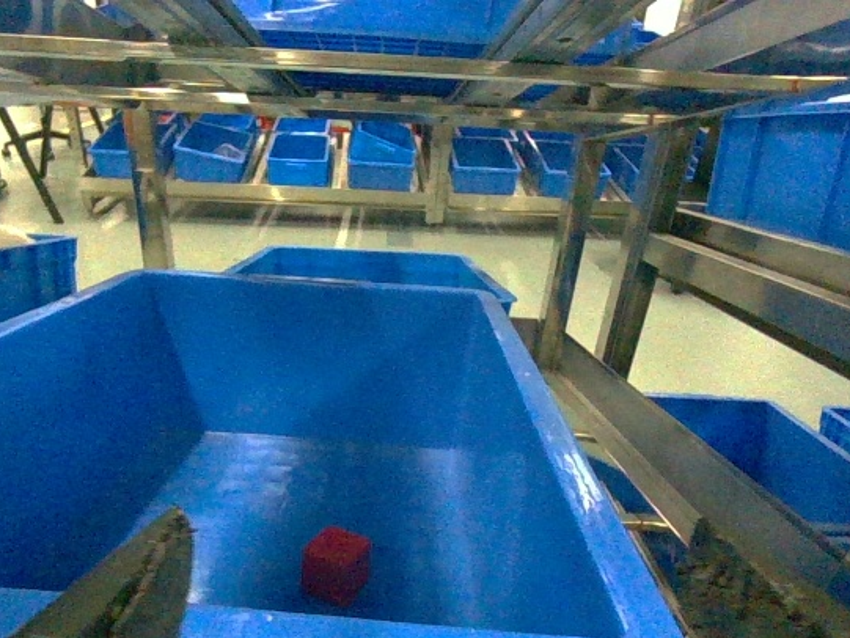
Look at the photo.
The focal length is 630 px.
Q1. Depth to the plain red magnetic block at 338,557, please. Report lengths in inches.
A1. 16.4 in

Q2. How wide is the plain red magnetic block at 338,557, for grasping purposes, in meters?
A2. 0.048 m

